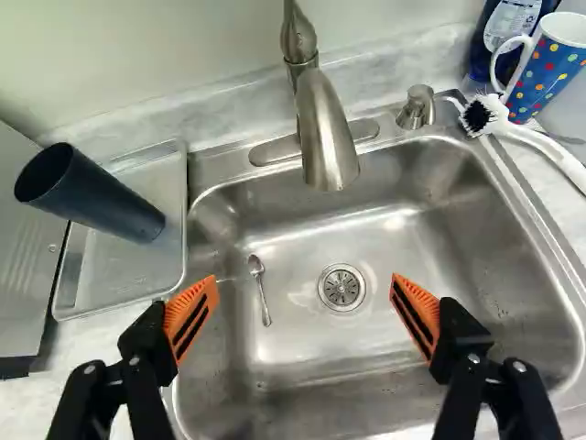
If a waterline drawn on the image rose steadily from its bottom edge, which of the faucet or the drain would it reach last?
The faucet

To bring the camera into contact with one of the drain or the faucet, which needs less travel?
The faucet

